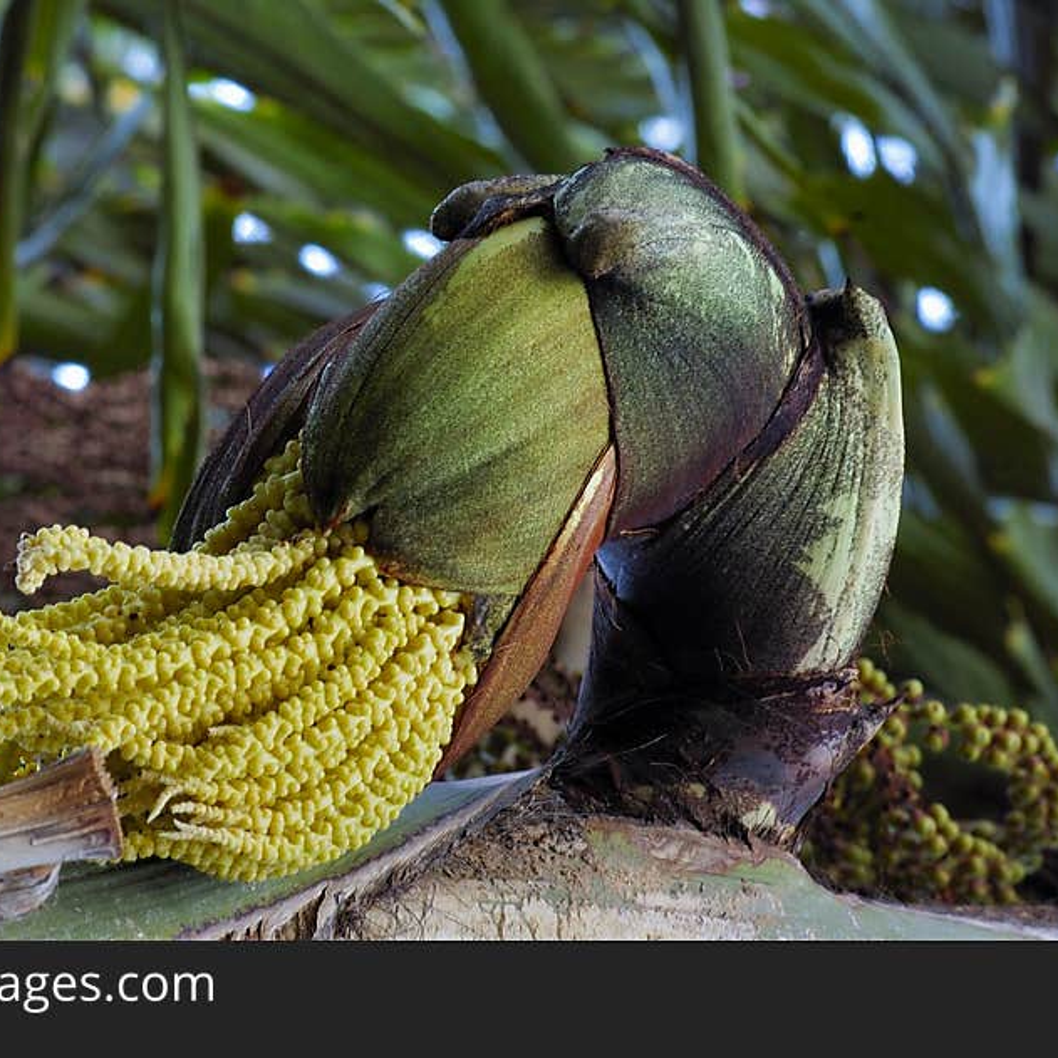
[request] The small yellow buds at <198, 683>: more than 1m from the lens or not?
[reply] no
[request] Looking at this photo, is the spot at <887, 802> or the palm flower farther from where the picture was taken?
[reply] spot at <887, 802>
[request] Depth to the green bud sheath at <627, 461>, please. Give it in meters. Just the number.
[reply] 0.650
